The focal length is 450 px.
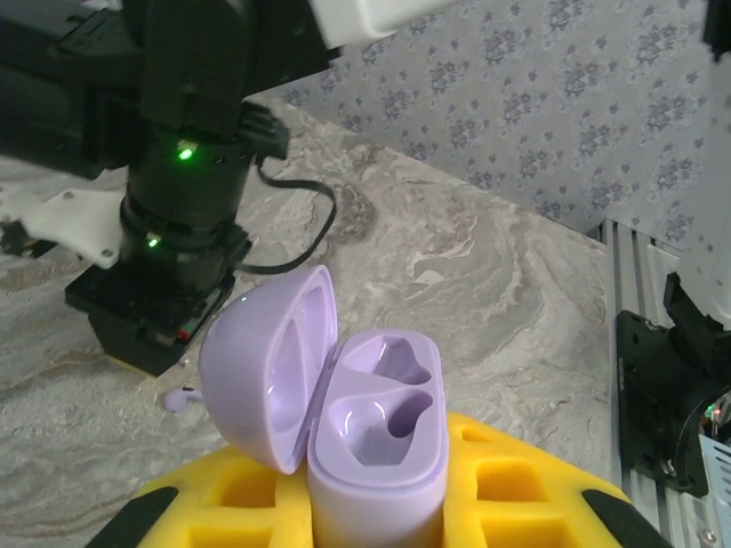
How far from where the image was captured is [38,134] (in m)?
0.185

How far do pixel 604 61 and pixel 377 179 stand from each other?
0.326 m

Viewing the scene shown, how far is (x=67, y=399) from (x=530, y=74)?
63.2 cm

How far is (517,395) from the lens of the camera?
0.397m

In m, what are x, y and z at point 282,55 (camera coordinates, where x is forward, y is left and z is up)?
(0.168, 0.033, 0.083)

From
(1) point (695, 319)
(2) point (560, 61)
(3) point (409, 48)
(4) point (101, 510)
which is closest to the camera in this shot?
(4) point (101, 510)

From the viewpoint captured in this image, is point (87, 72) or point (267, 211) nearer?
point (87, 72)

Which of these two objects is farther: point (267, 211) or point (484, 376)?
point (267, 211)

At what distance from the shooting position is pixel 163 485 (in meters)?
0.064

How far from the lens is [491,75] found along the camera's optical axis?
2.050 ft

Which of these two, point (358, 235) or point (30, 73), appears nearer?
point (30, 73)

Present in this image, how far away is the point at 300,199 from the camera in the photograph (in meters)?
0.519

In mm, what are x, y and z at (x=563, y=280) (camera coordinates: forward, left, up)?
(536, -231, -7)

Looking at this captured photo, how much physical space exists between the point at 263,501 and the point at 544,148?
26.85 inches

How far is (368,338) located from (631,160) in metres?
0.664

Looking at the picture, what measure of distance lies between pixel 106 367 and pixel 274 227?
0.694ft

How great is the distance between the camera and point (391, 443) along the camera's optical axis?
2.82 inches

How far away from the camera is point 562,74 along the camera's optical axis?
59.2 cm

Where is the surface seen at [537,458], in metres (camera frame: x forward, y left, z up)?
(0.069, -0.026, -0.029)

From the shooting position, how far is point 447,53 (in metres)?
0.629

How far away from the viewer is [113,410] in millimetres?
301

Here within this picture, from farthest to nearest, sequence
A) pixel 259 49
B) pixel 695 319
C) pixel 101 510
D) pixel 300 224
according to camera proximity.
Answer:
pixel 300 224, pixel 695 319, pixel 101 510, pixel 259 49

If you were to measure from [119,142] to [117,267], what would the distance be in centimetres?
8.2
